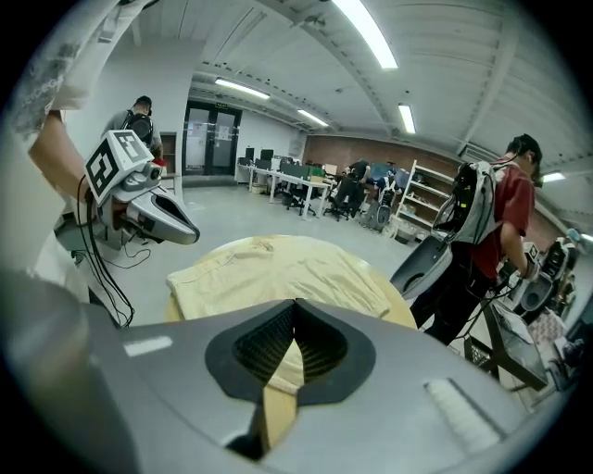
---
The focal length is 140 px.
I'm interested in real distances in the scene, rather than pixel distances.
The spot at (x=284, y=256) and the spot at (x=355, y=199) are 341 cm apart.
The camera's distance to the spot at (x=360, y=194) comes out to 325 cm.
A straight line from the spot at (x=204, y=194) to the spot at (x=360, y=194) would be 417 cm long.
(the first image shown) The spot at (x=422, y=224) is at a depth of 315 cm.
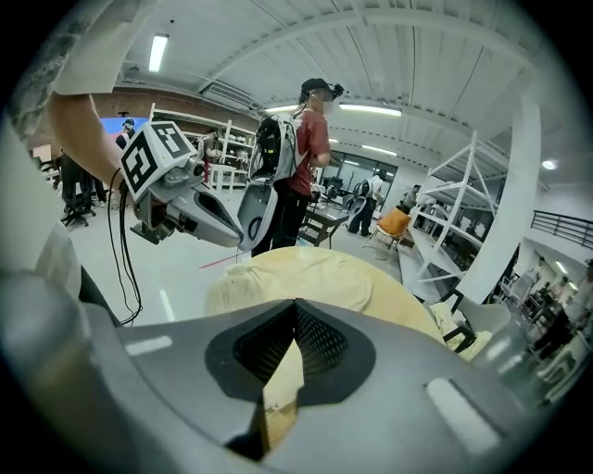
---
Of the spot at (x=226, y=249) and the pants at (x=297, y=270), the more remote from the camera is the spot at (x=226, y=249).
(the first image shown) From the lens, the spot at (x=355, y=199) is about 333 cm away.
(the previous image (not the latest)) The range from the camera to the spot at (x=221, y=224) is 214 cm.
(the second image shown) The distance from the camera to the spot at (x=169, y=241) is 132 cm.
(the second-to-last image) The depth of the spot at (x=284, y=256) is 42 cm.
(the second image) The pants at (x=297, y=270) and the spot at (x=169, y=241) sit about 178 cm from each other.
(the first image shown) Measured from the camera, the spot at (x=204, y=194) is 344 cm away.
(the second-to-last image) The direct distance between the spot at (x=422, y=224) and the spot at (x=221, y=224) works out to 490 cm.
